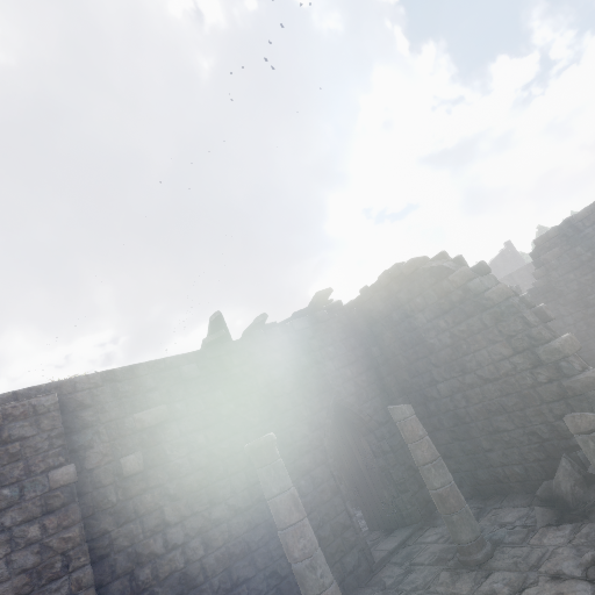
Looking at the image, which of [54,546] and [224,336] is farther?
[224,336]

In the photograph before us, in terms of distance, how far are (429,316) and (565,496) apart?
5.08m

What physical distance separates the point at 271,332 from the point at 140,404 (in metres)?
4.16

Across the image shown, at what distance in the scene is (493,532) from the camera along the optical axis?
8.04m

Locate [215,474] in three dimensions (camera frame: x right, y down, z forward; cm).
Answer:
(-190, 417, 858)

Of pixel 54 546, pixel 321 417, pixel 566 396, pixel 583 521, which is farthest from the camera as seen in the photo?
pixel 321 417

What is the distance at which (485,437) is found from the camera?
32.0 feet

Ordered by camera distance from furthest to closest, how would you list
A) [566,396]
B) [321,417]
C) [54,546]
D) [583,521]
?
[321,417] > [566,396] > [583,521] > [54,546]

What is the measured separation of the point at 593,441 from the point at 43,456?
30.5 feet

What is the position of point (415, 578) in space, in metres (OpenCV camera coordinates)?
(2.55, 6.07, 7.78)

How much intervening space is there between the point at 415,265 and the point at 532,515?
655 centimetres

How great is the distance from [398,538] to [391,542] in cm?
21

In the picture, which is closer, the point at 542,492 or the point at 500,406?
the point at 542,492

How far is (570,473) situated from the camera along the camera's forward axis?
7830mm

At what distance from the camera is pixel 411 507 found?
1035cm

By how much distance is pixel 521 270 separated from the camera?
40859 millimetres

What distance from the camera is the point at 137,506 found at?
7600 millimetres

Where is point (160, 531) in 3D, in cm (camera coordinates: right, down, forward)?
(-281, 486, 756)

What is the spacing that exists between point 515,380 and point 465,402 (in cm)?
160

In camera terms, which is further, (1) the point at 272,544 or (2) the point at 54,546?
(1) the point at 272,544

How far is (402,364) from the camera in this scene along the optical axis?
11.7m

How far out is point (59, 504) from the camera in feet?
22.3

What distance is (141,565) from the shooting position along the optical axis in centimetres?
716
